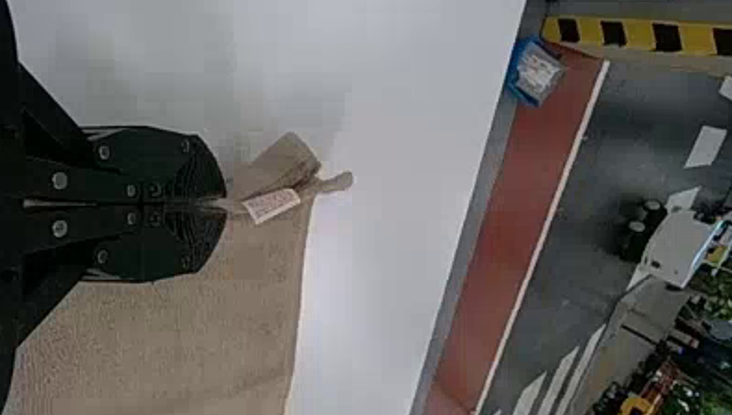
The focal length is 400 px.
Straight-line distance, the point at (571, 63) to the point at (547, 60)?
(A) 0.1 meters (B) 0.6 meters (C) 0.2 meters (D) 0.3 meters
(B) 0.6 meters
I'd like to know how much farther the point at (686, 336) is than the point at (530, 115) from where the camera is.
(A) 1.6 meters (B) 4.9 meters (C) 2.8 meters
(B) 4.9 meters
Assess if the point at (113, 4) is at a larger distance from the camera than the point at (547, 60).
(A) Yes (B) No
(B) No
